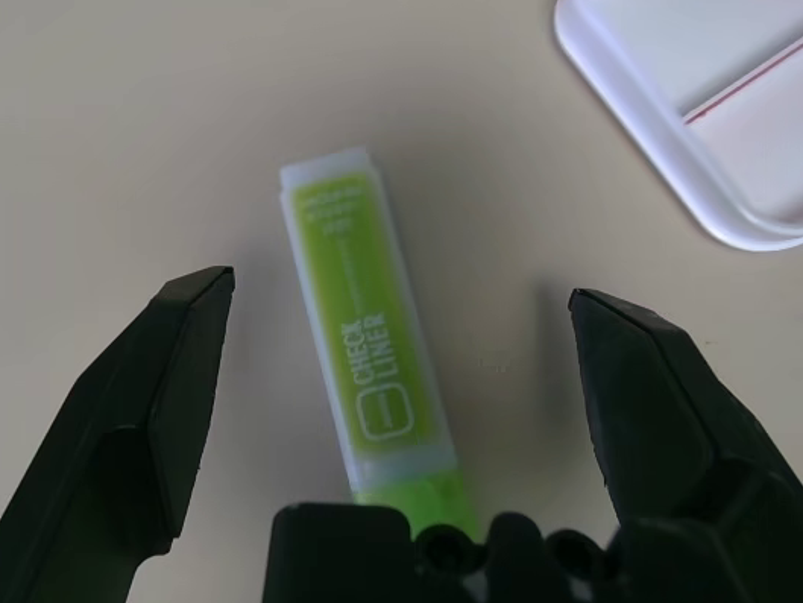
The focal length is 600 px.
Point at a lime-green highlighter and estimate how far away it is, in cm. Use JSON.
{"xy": [381, 382], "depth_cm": 13.3}
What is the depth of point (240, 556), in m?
0.145
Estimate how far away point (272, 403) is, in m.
0.148
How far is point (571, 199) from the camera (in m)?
0.144
